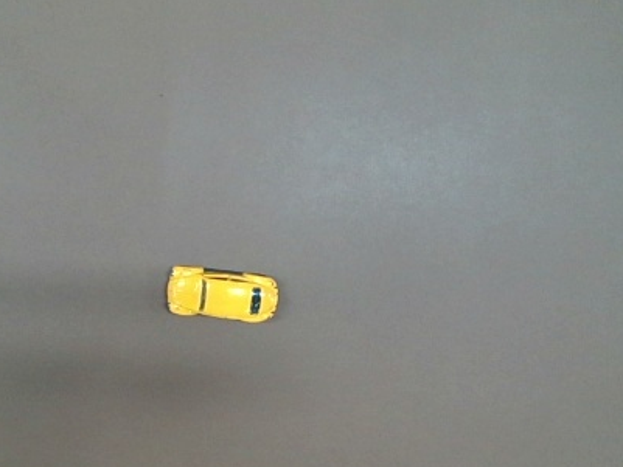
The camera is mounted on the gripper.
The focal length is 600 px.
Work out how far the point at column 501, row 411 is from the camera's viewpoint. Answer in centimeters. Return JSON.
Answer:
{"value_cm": 60.6}
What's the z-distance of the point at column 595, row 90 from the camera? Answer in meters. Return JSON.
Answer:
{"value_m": 0.597}
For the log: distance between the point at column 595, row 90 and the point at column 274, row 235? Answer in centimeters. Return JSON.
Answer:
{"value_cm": 32.8}
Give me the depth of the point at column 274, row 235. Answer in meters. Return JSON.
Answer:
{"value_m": 0.586}
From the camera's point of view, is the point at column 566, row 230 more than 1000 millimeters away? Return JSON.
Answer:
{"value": false}
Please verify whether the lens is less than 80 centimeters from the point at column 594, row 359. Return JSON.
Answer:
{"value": true}
